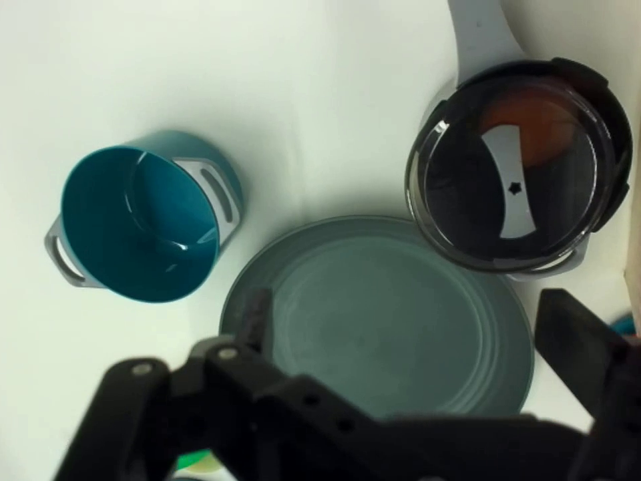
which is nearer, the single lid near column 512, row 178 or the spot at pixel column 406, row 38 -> The single lid near column 512, row 178
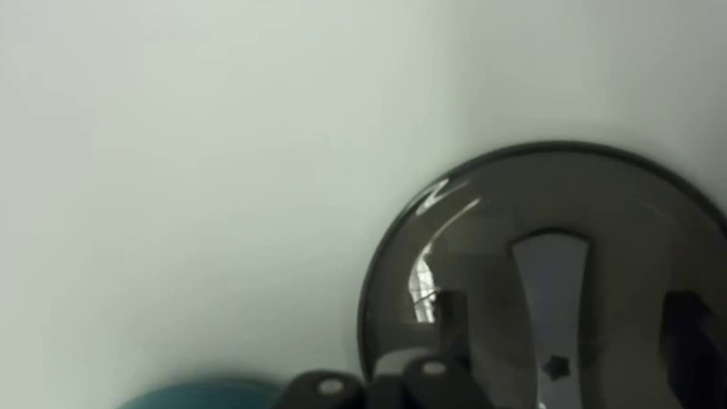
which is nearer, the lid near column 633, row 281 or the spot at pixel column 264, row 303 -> The lid near column 633, row 281
